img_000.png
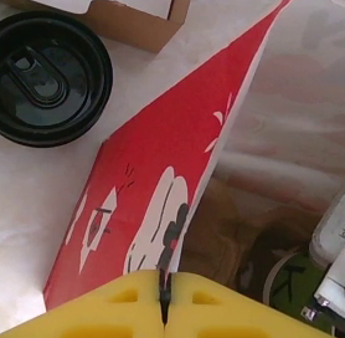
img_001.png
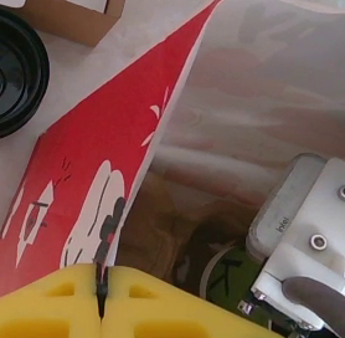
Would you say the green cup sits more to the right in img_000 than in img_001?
yes
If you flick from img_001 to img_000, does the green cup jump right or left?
right
